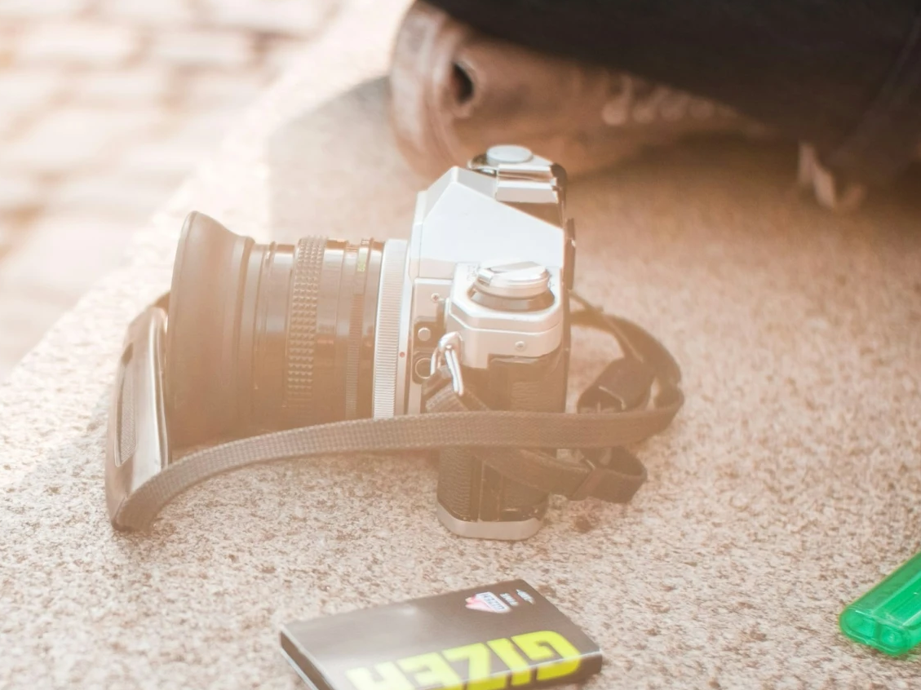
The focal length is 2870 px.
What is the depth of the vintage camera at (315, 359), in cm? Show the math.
Edge pixels: (116, 381), (573, 259)
Real span ≈ 12.3 cm
Span in the image = √((573 − 116)² + (381 − 259)²) = 473 px
Distance = focal length × real span ÷ span in the image = 2870 × 12.3 ÷ 473 = 74.6 cm
